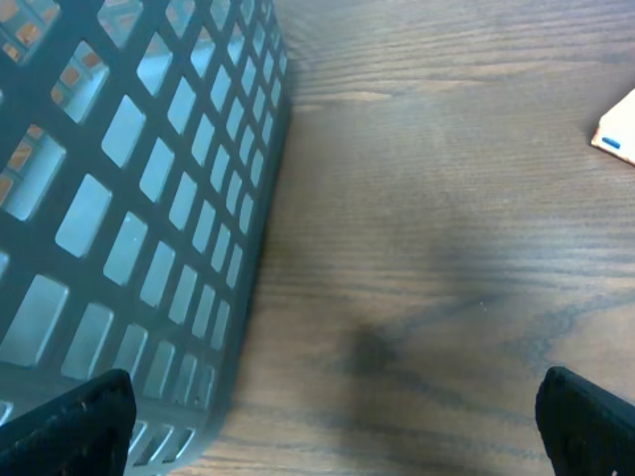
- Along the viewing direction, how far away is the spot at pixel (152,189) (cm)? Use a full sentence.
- Looking through the camera, the spot at pixel (152,189) is about 17.6 centimeters away.
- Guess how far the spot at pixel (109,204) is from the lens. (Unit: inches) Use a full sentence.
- The camera is separated from the spot at pixel (109,204) by 5.7 inches.
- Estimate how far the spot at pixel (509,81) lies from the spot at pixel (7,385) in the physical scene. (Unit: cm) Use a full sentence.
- Measured point to point, the spot at pixel (7,385) and the spot at pixel (509,81) are 35.1 centimeters apart.
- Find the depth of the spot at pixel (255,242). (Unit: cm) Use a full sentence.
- The z-distance from the camera to the spot at pixel (255,242) is 28.6 centimeters.
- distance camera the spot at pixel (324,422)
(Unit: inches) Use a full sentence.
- The camera is separated from the spot at pixel (324,422) by 9.5 inches.
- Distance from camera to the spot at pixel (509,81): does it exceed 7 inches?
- Yes.
